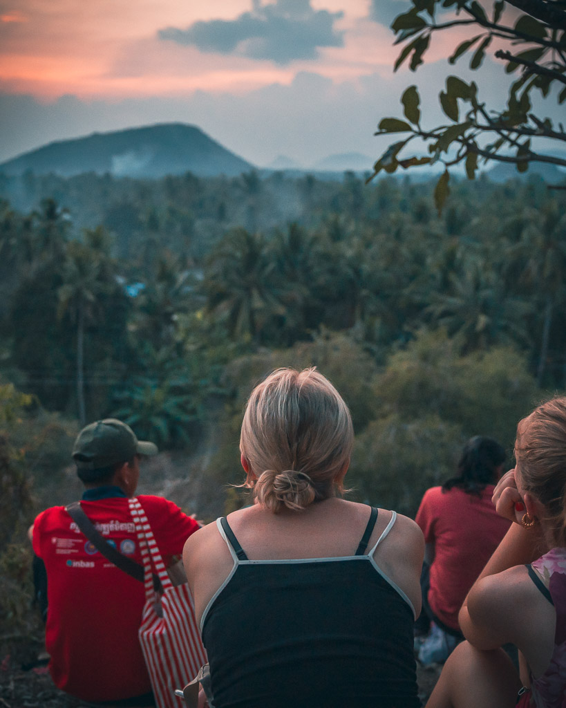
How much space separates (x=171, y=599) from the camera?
76.7 inches

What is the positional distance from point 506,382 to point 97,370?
19.7m

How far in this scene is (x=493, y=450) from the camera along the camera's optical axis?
10.1 ft

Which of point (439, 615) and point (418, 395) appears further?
point (418, 395)

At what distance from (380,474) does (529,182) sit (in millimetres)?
49222

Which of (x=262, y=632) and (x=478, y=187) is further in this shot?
(x=478, y=187)

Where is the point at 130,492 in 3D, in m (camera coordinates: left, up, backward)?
(0.56, -0.51, -2.32)

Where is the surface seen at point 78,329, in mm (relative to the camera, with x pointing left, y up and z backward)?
(10121, 1214, -31328)

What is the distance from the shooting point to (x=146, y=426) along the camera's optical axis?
3022 cm

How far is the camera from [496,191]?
62.5 m

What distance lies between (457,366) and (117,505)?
21.1 m

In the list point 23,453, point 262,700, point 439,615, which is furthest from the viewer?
point 23,453

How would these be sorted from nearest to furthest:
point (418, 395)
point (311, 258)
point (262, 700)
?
point (262, 700)
point (418, 395)
point (311, 258)

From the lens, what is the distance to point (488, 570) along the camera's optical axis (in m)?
1.78

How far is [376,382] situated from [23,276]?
20.8m

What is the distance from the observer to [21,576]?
3.66 metres

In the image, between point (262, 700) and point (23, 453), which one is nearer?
point (262, 700)

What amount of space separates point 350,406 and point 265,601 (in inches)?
732

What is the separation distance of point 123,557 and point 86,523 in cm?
16

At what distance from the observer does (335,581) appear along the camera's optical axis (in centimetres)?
132

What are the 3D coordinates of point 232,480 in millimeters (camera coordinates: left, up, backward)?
(1589, -3993, -19938)

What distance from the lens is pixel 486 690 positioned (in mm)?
1679

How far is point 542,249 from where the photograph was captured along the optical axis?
32219mm
